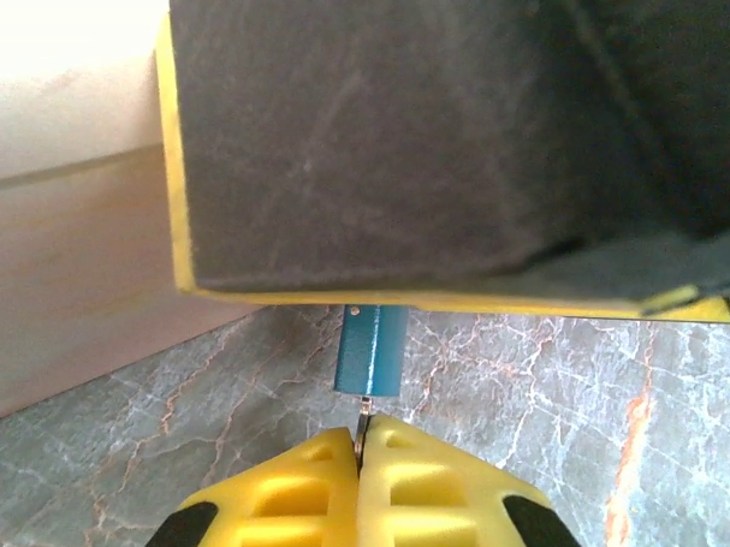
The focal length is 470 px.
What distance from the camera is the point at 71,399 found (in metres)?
0.11

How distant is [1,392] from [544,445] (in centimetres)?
12.9

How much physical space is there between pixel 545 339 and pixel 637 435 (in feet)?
0.12

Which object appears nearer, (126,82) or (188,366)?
(126,82)

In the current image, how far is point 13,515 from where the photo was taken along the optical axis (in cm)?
9.9

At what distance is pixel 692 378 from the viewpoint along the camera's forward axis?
0.15 m

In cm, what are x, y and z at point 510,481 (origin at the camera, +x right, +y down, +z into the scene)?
(2.1, 3.0, 6.8)

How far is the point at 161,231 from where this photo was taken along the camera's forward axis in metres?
0.08

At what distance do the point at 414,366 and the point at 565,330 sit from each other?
0.05 meters

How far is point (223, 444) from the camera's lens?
11.4 cm

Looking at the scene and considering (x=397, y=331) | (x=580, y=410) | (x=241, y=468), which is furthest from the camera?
(x=580, y=410)

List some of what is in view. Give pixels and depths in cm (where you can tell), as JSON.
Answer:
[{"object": "teal padlock", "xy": [372, 354], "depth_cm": 8.3}, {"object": "key", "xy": [366, 417]}]

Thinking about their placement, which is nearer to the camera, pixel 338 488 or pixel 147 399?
pixel 338 488

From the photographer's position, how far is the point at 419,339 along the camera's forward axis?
0.14 meters

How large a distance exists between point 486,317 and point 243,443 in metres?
0.08

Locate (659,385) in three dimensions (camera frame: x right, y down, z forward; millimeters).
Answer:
(88, 33, 142)

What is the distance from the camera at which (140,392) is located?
0.382 feet

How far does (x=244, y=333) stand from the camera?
5.10 inches
